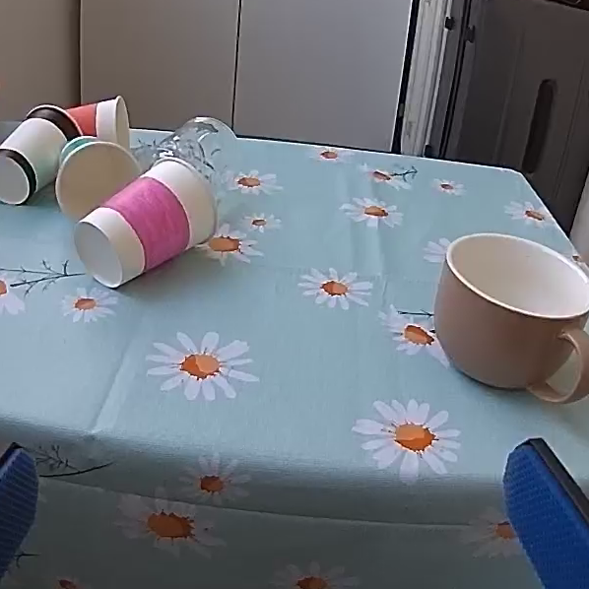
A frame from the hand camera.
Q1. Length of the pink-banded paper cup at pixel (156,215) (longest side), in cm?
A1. About 10.8cm.

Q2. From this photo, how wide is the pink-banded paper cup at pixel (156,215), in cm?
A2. About 6.0cm.

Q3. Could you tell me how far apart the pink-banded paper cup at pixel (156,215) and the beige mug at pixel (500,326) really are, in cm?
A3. About 24.1cm.

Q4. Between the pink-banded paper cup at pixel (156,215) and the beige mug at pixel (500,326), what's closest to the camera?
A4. The beige mug.

